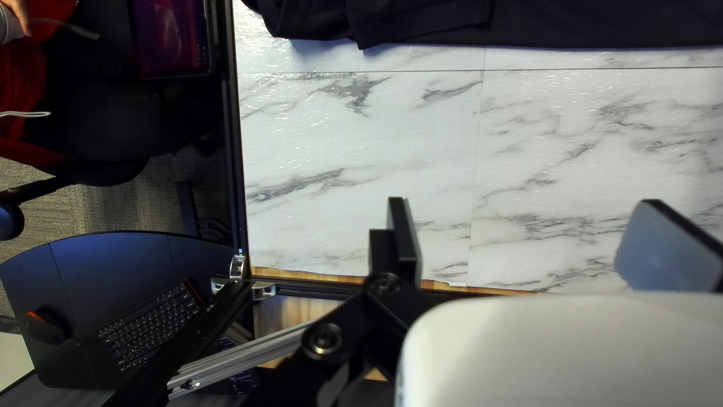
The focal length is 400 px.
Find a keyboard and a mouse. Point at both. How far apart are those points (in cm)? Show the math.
Keyboard: pixel (134, 335), depth ≈ 88.2 cm
Mouse: pixel (43, 327), depth ≈ 92.2 cm
Gap in the image plane ≈ 23.2 cm
Depth gap = 92.2 - 88.2 = 4.0 cm
Total distance = √(gap in the image plane² + depth gap²) = √(23.2² + 4.0²) = 23.5 cm
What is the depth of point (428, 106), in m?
0.483
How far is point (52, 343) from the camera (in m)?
0.939
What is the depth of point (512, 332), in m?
0.073
